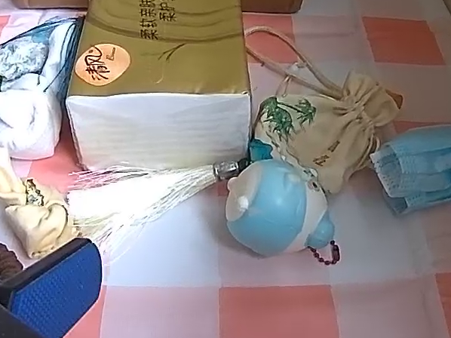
is the blue toy at <275, 211> thinner than 3 centimetres across
Yes or no?
No.
Of the blue toy at <275, 211> and the tassel at <116, 201>, which lies nearer to the camera? Use a full sentence.
In this photo, of the blue toy at <275, 211> and the tassel at <116, 201>, the one closer to the camera is the blue toy.
